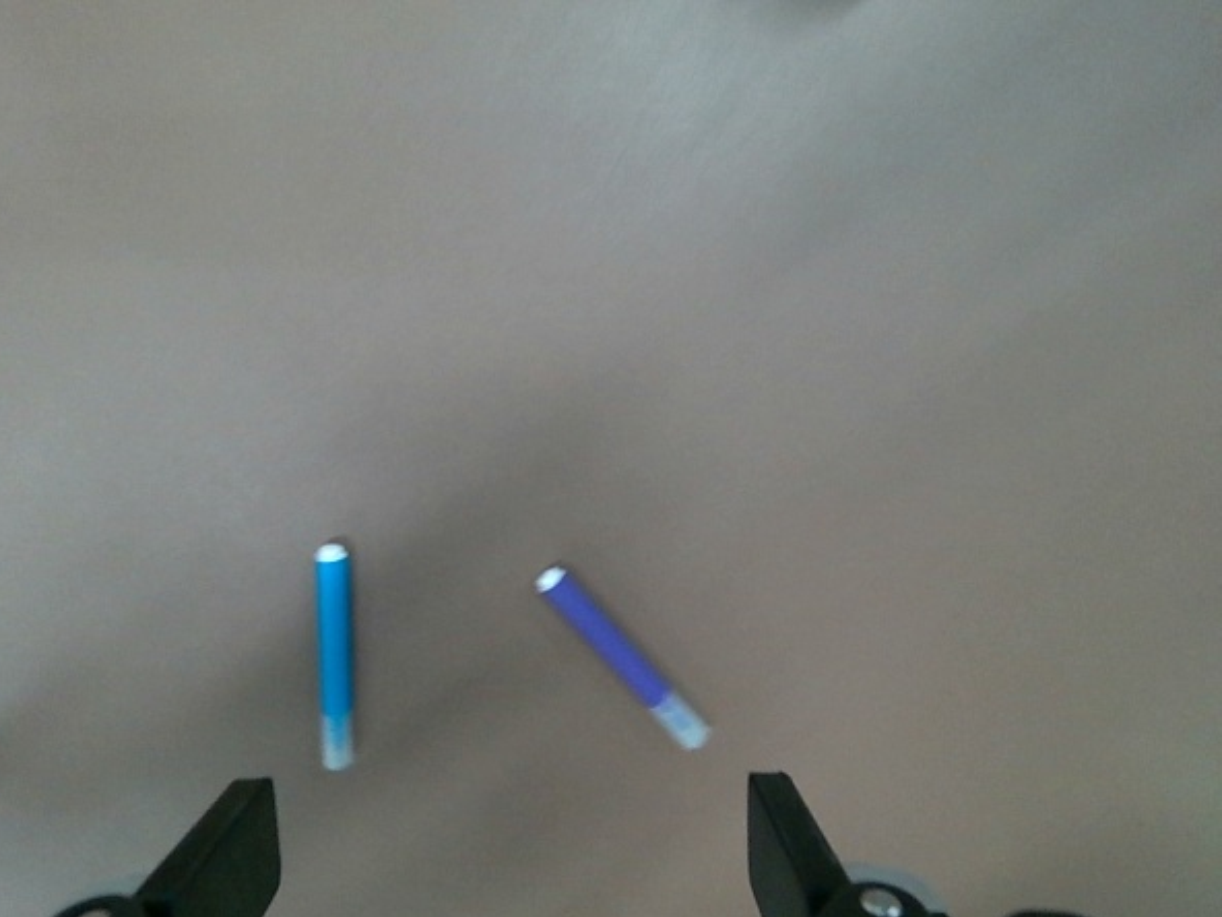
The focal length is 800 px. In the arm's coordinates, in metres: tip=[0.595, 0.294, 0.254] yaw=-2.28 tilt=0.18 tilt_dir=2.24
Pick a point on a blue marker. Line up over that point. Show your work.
Blue marker: pixel (558, 587)
Spot straight below the gripper: (556, 472)
Offset right in the picture ≈ 0.000 m
Offset up in the picture ≈ -0.059 m
Picture right, in the arm's axes = (cos(yaw), sin(yaw)) = (cos(-2.28), sin(-2.28)) = (-0.651, -0.759)
Picture up, in the arm's axes = (-sin(yaw), cos(yaw)) = (0.759, -0.651)
Move = offset right · picture right + offset up · picture up = 0.000 · (-0.651, -0.759) + (-0.059) · (0.759, -0.651) = (-0.045, 0.038) m
Goal = tip + move = (0.595, 0.294) + (-0.045, 0.038) = (0.550, 0.332) m
Distance to move = √((-0.045)² + 0.038²) = 0.059 m
Lined up before moving (within 0.02 m)? 0.059 ≥ 0.02, so no
